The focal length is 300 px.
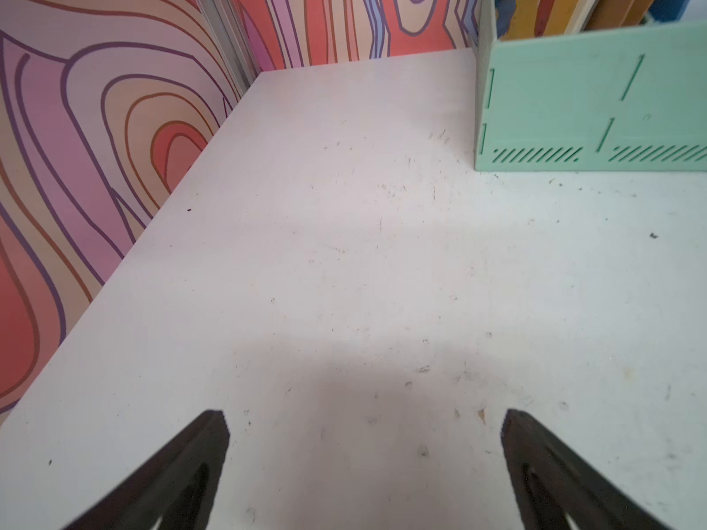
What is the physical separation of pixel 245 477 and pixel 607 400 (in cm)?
18.4

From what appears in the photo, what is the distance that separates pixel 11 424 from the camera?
0.205 m

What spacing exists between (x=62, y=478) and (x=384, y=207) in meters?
0.258

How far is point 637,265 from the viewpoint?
173mm

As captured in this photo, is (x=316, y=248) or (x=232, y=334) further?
(x=316, y=248)

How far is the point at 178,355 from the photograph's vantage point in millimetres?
206

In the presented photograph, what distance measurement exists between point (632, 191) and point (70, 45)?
476 mm

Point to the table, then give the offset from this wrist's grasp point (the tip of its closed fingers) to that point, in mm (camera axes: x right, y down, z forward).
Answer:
(349,229), offset (-6, -76, 141)

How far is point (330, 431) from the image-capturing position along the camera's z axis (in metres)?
0.160

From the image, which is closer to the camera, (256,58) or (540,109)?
(540,109)

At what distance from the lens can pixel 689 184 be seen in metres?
0.195

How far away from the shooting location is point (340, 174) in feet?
0.913

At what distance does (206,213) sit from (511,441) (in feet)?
0.949

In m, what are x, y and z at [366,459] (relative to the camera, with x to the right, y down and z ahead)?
(0.007, 0.090, 0.149)

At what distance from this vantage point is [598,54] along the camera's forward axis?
0.165 meters

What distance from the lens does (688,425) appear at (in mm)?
129

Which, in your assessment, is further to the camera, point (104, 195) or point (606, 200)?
point (104, 195)

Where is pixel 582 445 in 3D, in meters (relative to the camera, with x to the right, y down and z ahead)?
(0.105, 0.077, 0.134)
